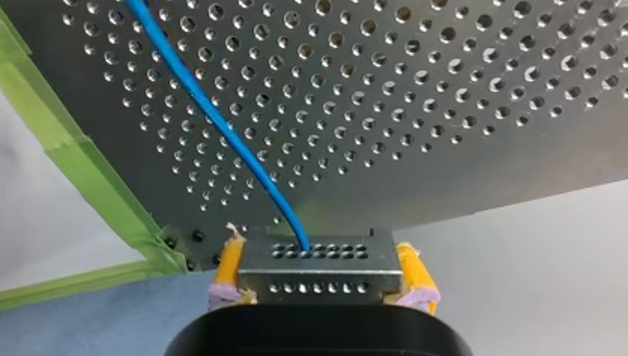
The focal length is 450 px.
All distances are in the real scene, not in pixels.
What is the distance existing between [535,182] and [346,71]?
0.154 meters

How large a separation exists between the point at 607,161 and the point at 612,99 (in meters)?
0.046

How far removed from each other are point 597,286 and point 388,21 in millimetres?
298

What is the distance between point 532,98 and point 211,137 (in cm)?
21.2

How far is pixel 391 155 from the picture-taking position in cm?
31.4

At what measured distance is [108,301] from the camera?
551 mm

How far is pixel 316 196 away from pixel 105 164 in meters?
0.164

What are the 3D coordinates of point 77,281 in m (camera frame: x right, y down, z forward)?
(-0.241, 0.106, 0.460)

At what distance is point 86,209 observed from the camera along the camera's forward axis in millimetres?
385

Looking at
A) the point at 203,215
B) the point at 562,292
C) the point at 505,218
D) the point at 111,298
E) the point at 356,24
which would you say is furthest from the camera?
the point at 111,298

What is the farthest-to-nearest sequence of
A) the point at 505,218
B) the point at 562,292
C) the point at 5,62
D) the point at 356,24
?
the point at 562,292 > the point at 505,218 > the point at 5,62 > the point at 356,24

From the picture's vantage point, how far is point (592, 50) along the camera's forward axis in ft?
0.843

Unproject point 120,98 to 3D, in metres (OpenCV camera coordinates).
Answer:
(-0.132, -0.054, 0.312)

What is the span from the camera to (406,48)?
0.883ft

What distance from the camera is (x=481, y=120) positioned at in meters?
0.291

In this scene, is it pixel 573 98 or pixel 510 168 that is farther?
pixel 510 168

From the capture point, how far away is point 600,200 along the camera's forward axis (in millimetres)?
323

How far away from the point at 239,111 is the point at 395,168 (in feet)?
0.381

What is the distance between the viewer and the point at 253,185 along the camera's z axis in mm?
347

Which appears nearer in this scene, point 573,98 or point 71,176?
point 573,98

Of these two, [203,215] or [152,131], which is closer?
[152,131]

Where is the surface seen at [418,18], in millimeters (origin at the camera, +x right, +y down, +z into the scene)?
(59, -90, 258)

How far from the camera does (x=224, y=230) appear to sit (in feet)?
1.242
